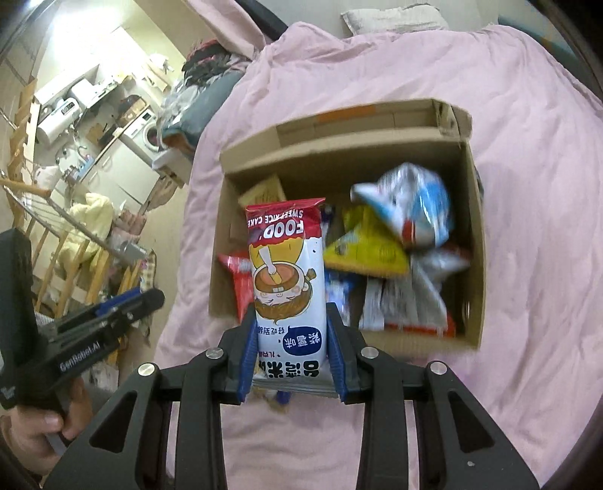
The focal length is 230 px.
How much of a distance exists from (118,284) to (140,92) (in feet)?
7.694

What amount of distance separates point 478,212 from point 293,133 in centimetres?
34.1

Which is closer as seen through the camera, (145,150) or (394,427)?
(394,427)

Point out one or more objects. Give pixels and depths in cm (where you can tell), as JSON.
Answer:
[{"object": "pink bedspread", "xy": [528, 150]}, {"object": "box", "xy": [476, 241], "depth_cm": 14.8}, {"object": "yellow bag", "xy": [367, 250], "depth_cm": 21.9}]

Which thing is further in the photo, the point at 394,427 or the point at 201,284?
the point at 201,284

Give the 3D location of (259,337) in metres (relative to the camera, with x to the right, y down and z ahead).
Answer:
(-0.015, 0.040, 0.103)

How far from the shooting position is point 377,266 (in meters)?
0.214

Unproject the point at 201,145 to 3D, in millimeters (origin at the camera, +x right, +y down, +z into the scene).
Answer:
(-220, -255, 494)

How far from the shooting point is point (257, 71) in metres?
0.589

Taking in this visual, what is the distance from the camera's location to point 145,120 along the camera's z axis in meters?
2.090

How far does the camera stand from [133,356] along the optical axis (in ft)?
3.835

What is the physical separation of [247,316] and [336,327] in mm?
42

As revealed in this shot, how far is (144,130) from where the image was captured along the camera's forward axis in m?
2.092

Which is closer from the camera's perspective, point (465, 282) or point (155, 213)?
point (465, 282)

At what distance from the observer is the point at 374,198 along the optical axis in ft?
0.623

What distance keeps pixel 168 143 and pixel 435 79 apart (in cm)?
70.9

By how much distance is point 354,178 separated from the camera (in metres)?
0.267

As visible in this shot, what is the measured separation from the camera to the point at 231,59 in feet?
2.300
